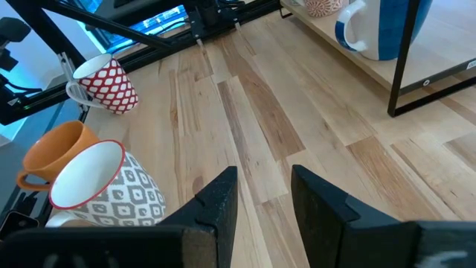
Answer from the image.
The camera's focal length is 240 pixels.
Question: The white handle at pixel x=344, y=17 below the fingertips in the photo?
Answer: Nope.

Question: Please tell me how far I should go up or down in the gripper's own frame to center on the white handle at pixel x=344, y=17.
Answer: Up: 8.4 centimeters.

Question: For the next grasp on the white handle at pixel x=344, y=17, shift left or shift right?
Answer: Right.

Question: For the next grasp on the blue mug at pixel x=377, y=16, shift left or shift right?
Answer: Right.

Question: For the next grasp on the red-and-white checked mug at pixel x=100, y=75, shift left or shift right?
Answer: Left.

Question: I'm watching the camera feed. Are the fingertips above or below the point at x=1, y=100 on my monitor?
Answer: Below.

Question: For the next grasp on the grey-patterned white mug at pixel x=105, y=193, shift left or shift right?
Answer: Left.

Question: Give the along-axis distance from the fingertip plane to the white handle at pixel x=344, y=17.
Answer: 20.5 centimeters.

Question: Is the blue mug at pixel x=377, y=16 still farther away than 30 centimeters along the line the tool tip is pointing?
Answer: Nope.

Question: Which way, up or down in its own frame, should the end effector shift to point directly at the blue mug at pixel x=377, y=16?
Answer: Up.

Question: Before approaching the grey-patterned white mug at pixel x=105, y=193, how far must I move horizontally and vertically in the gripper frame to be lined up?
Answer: Left: 14.3 centimeters / down: 7.8 centimeters.

